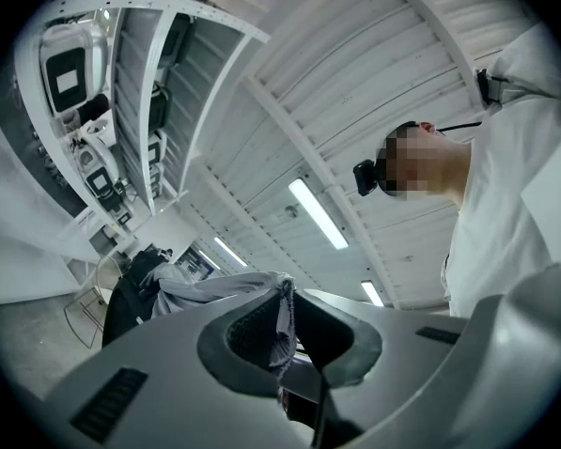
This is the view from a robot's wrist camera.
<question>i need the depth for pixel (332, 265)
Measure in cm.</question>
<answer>285</answer>
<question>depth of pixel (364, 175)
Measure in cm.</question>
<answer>33</answer>
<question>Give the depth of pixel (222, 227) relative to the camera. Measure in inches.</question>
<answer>151</answer>
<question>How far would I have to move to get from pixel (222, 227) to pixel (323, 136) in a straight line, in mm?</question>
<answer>3394</answer>
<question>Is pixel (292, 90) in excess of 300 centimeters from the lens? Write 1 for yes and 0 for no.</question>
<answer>0</answer>
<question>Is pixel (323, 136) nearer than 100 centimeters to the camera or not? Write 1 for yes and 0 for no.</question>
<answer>0</answer>
